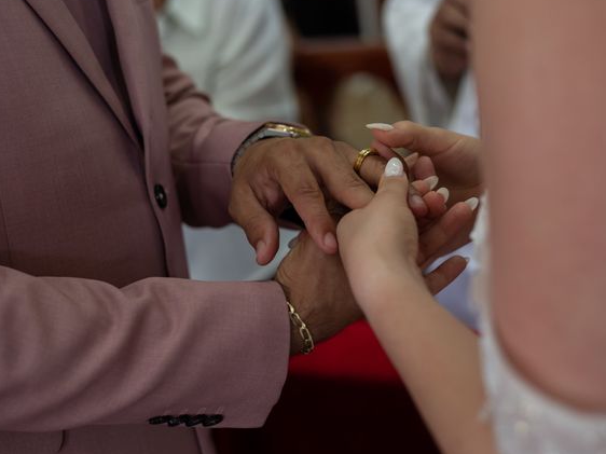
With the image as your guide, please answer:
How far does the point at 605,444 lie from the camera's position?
48cm

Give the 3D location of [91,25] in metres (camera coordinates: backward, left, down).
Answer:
(-0.88, 0.24, -0.22)

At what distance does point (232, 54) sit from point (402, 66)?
59cm

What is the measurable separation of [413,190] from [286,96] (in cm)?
170

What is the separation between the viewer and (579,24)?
1.48 ft

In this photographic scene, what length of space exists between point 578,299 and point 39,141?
0.54 metres

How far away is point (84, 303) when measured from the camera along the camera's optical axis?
2.43 ft

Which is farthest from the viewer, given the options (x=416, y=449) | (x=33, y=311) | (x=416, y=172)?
(x=416, y=449)

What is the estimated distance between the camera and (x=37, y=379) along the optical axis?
707 mm

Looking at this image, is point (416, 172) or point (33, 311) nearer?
point (33, 311)

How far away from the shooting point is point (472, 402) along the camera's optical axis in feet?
1.85

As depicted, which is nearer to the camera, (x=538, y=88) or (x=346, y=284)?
(x=538, y=88)

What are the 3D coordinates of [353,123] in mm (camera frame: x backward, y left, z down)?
(-2304, -146, -301)

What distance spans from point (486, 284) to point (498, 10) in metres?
0.18

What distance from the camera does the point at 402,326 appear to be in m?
0.59

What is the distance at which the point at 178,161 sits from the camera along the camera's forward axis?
109 centimetres

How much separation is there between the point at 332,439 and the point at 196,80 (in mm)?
1186

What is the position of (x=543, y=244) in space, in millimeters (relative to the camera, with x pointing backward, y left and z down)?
(-464, -141, 10)

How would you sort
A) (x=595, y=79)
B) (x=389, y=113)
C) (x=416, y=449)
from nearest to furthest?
(x=595, y=79), (x=416, y=449), (x=389, y=113)

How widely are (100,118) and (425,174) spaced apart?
351mm

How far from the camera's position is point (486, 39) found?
490mm

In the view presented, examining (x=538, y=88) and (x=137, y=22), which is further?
(x=137, y=22)

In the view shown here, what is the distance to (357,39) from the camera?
4.01m
